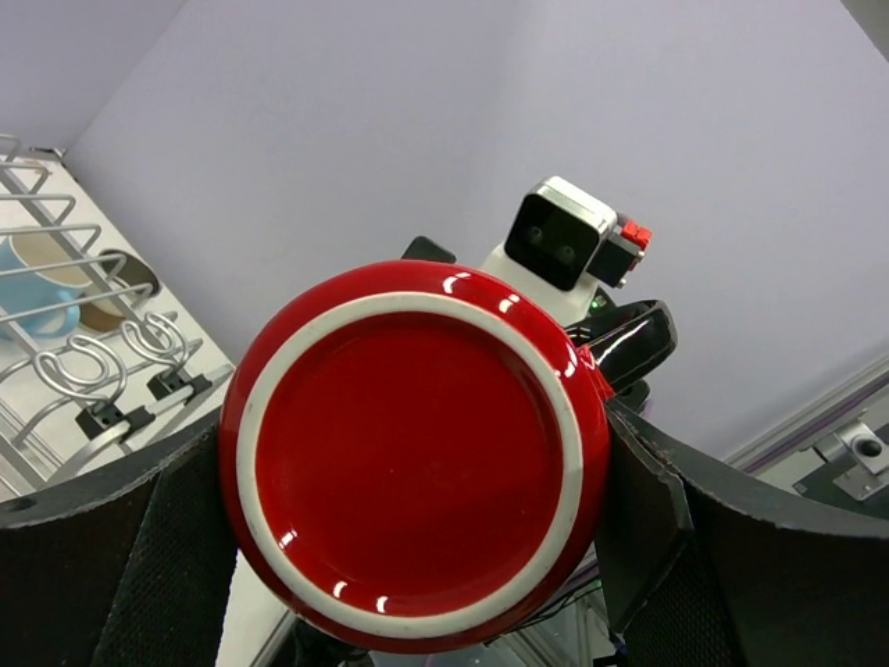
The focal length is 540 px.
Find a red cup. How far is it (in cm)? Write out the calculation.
Location: (414, 427)
Endpoints: (220, 435), (604, 478)
Span in pixels = √((604 - 220)² + (478 - 435)²) = 386 px
Real span ≈ 8.1 cm
Distance = focal length × real span / span in pixels = 540 × 8.1 / 386 = 11.3 cm
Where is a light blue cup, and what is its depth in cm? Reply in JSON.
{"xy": [42, 288], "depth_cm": 52.2}
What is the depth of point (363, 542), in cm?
11.4
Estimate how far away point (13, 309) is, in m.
0.526
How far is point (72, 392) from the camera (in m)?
0.296
